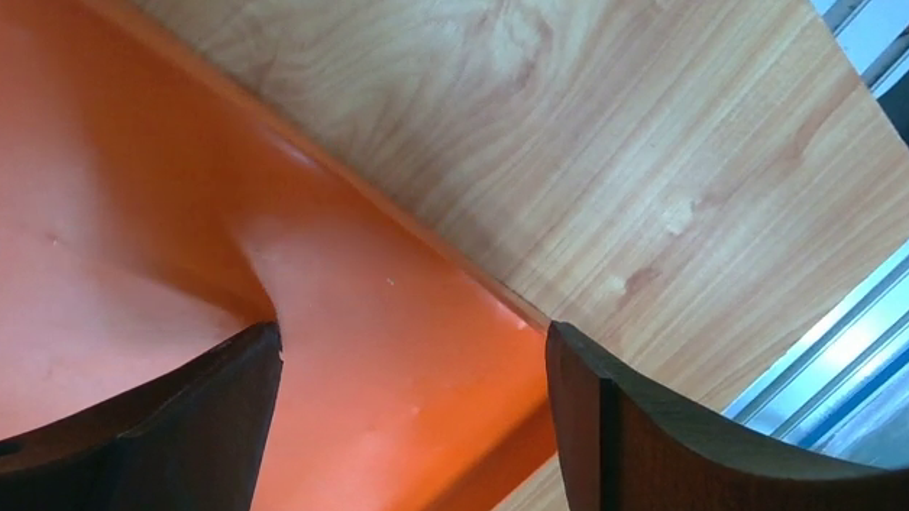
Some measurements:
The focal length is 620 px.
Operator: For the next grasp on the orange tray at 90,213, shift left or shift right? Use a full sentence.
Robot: Compared with the jaws, the orange tray at 90,213 is off to the left.
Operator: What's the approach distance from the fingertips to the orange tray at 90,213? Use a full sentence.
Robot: Depth-wise, along the approach, the orange tray at 90,213 lies in front of the fingers by 0.006 metres.
